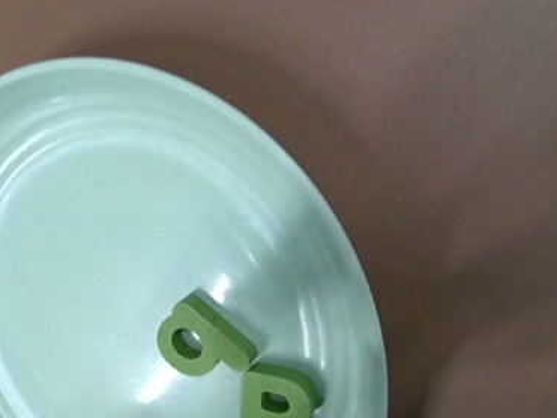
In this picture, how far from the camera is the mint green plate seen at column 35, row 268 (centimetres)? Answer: around 21.9 centimetres
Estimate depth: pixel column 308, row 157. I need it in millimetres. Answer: around 186 millimetres
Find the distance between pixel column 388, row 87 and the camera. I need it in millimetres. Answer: around 175 millimetres
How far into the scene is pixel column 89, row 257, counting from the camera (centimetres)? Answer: around 21.1 centimetres
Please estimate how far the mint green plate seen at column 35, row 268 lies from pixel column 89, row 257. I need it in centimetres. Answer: around 2.6 centimetres
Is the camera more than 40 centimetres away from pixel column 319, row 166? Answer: no
